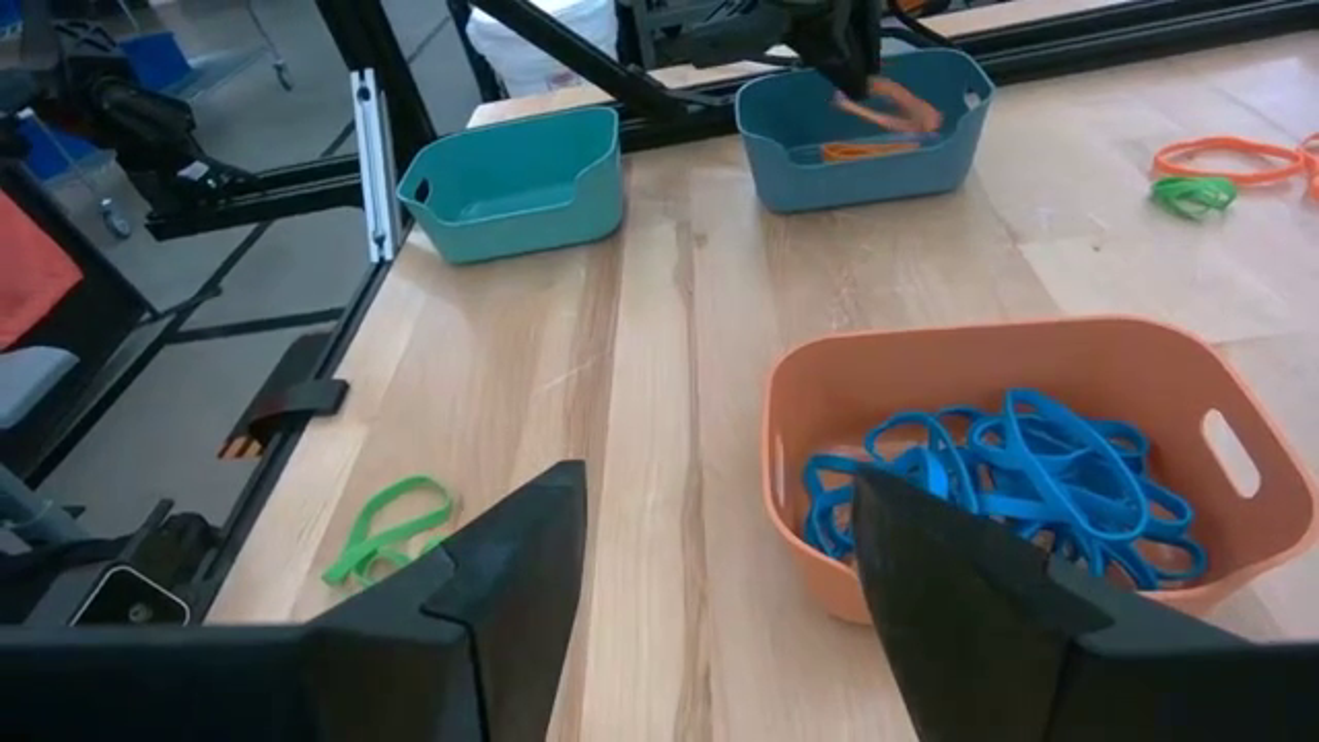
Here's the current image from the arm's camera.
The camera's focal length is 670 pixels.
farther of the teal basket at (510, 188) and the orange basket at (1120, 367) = teal basket
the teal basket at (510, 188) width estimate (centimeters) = 14.3
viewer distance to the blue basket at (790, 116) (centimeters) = 48.0
